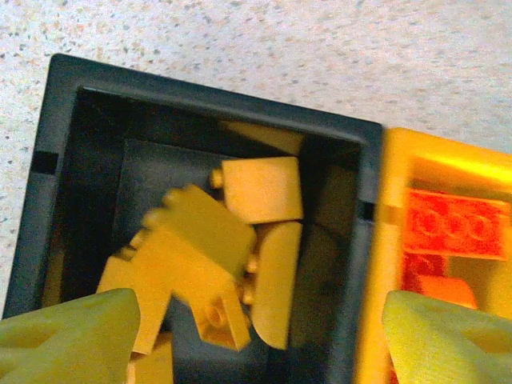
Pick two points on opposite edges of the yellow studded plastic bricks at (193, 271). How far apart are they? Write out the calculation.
Real size ≈ 6.2 cm
Edge pixels: (106, 266), (243, 275)
Size in pixels = √((243 - 106)² + (275 - 266)²) = 137 px
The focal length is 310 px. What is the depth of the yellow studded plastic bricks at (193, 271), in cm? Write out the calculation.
Depth = focal length · real size / size in pixels = 310 · 6.2 / 137 = 14.0 cm
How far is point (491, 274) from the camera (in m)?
0.183
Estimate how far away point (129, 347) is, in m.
0.089
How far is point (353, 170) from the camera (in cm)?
12.2
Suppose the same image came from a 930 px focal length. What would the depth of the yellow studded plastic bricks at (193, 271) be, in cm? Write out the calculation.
Depth = focal length · real size / size in pixels = 930 · 6.2 / 137 = 42.1 cm
